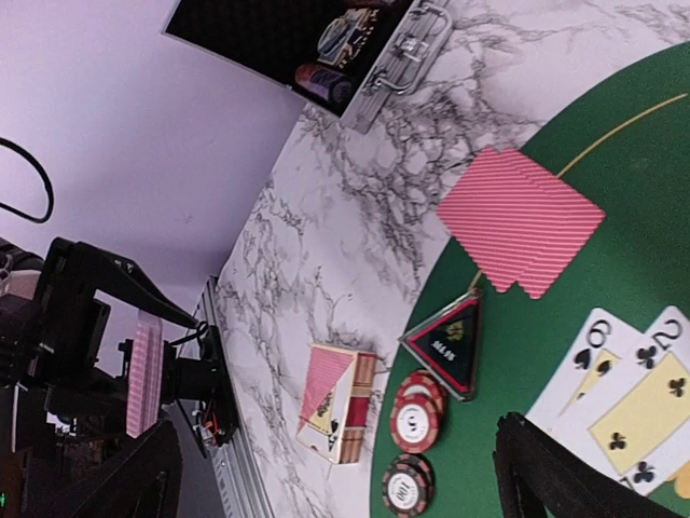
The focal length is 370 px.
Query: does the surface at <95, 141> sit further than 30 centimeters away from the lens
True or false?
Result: True.
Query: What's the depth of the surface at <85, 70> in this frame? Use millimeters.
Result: Approximately 404 millimeters.
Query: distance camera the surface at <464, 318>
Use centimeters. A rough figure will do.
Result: Approximately 22 centimeters.
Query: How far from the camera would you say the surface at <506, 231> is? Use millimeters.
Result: Approximately 215 millimeters.
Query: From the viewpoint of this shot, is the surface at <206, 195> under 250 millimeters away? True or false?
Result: False.
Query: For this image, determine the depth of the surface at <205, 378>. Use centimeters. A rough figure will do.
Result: Approximately 49 centimeters.
